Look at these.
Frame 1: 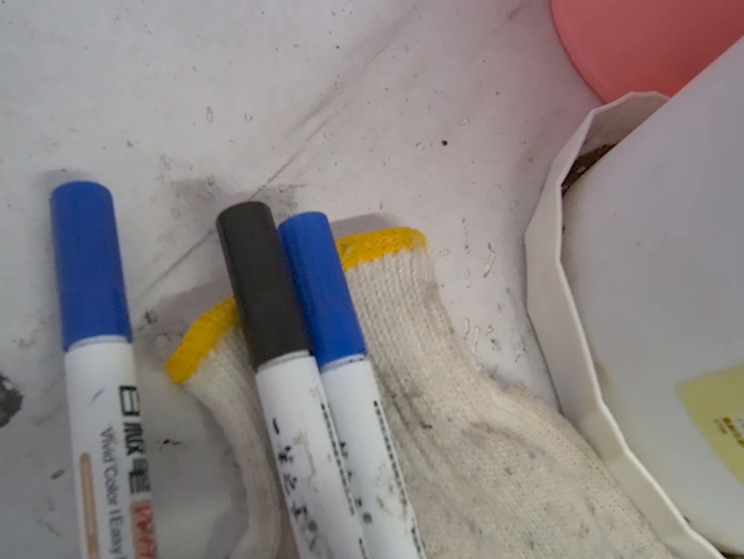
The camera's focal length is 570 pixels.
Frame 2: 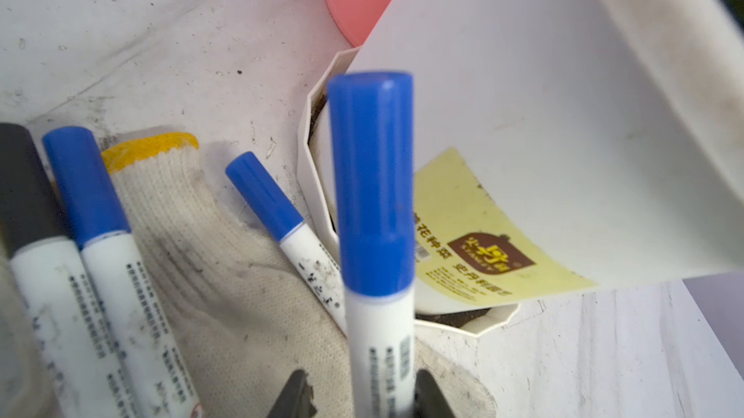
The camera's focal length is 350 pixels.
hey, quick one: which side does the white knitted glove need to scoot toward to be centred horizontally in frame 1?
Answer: Left.
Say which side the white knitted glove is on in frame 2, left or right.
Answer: Left.
